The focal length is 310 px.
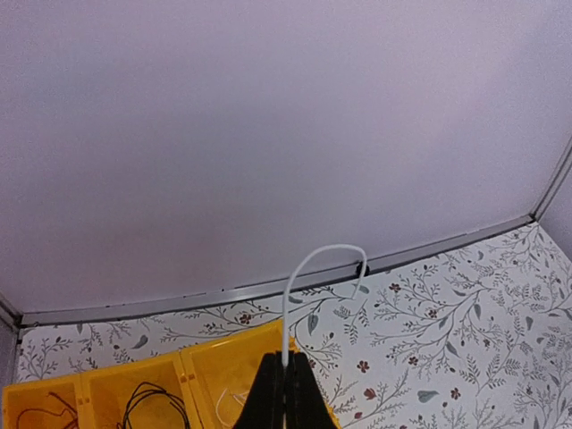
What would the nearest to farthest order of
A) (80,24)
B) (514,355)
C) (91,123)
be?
(80,24), (91,123), (514,355)

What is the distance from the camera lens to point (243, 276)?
1.480ft

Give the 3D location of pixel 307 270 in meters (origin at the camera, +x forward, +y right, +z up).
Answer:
(0.483, 0.038, -0.096)

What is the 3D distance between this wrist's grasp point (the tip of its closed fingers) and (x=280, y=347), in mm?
267

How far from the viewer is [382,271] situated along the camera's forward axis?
1.591 feet

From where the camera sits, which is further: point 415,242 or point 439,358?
point 415,242

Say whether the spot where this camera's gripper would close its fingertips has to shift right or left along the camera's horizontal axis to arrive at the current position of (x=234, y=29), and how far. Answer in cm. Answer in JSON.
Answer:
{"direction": "left", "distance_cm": 4.1}

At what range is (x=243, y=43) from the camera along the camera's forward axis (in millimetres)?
235

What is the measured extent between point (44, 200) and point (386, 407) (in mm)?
477

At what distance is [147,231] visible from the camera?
0.343 m

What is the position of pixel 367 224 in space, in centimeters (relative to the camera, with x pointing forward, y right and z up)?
(44.8, 12.8, -2.2)

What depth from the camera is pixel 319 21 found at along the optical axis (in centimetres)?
23.6

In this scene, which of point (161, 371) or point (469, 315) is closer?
point (161, 371)

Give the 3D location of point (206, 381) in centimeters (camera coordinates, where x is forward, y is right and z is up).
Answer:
(32.5, -9.5, -20.9)

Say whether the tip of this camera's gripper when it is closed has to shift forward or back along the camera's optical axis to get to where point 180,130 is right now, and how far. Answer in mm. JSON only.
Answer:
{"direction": "forward", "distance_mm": 180}

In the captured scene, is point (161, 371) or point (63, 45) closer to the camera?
point (63, 45)

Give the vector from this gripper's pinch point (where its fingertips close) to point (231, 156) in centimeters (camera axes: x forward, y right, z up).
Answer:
(21.5, -5.4, 10.7)

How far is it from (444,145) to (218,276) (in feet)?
1.237

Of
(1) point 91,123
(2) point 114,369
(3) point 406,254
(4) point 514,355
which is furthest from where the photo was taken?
(3) point 406,254

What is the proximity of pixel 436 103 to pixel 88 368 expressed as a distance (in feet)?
1.884

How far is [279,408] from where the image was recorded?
6.5 centimetres

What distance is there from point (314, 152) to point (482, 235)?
464 millimetres

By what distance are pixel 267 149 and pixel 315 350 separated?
0.868 ft

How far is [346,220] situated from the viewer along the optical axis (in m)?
0.427

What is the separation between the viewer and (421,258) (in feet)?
1.655

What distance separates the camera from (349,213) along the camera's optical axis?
420 millimetres

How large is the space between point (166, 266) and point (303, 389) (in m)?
0.364
